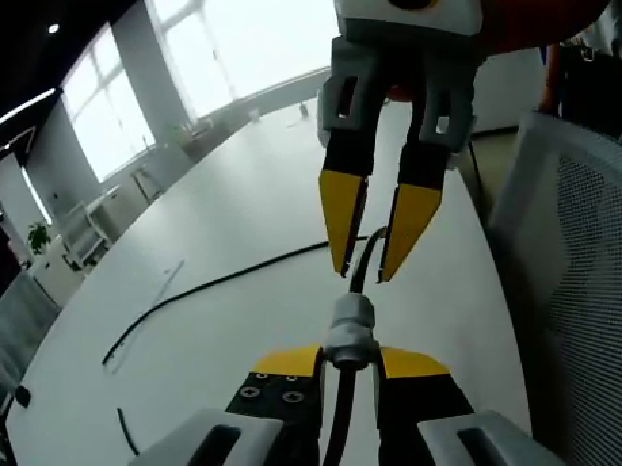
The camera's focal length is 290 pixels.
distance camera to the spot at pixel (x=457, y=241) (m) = 0.334
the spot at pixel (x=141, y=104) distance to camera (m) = 2.944
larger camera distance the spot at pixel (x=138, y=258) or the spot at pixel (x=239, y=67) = spot at pixel (x=239, y=67)
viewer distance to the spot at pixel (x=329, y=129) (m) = 0.140
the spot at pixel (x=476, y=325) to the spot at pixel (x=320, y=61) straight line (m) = 2.524
